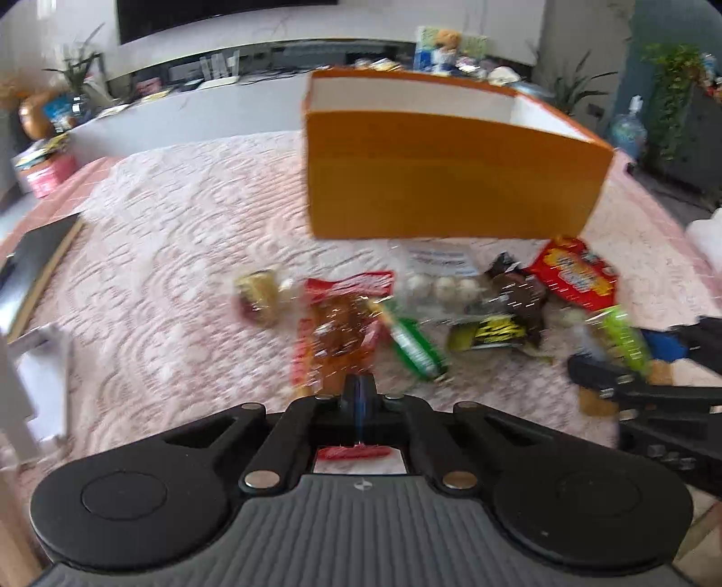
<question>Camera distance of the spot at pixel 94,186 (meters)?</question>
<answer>0.371</answer>
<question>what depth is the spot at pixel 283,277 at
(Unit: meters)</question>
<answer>0.252</answer>
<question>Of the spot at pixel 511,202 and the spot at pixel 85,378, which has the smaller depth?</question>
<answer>spot at pixel 85,378</answer>
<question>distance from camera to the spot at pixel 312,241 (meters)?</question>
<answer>0.282</answer>
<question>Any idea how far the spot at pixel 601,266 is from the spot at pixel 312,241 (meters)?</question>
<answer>0.265</answer>
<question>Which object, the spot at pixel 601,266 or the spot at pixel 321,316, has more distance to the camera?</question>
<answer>spot at pixel 601,266</answer>
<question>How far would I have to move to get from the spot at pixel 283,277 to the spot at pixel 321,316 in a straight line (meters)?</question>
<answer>0.063</answer>
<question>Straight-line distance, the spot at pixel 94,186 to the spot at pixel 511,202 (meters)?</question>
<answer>0.562</answer>
